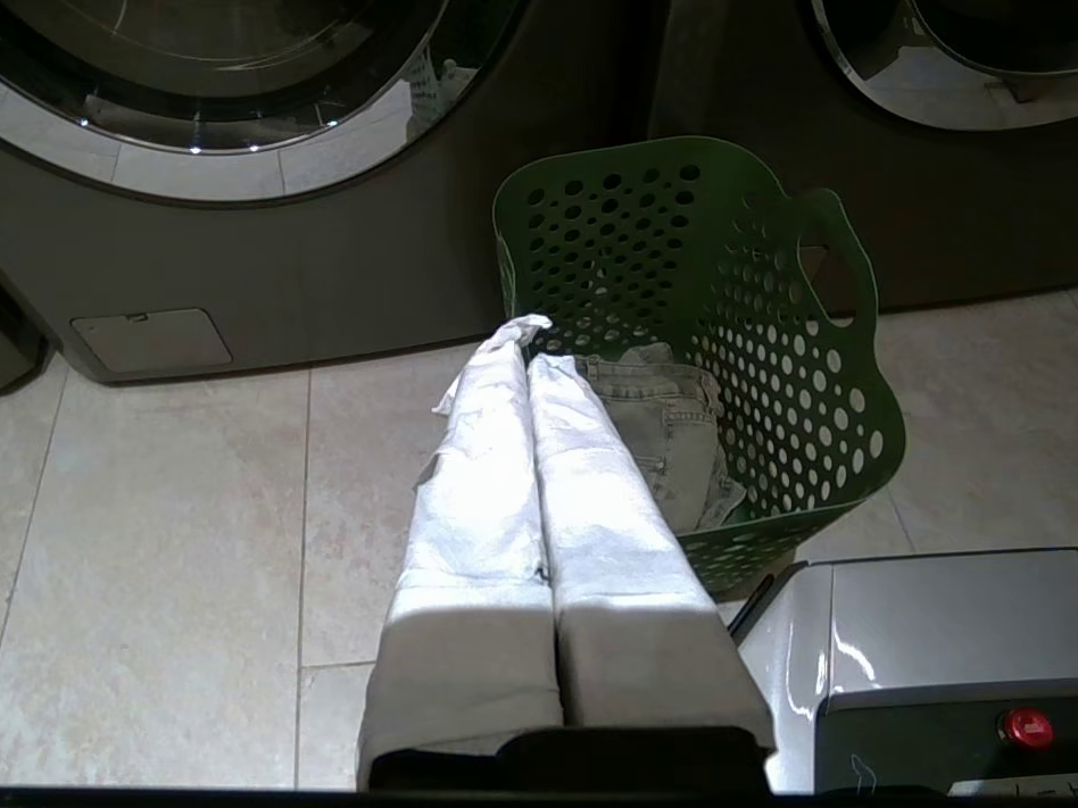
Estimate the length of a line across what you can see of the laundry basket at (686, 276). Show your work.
Physical size ≈ 40.4 cm
Opposite edges: (599, 150), (847, 510)
Size in pixels = √((847 - 599)² + (510 - 150)²) = 437 px
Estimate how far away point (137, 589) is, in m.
0.842
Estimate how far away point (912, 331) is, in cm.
96.3
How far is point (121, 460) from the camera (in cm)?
93.3
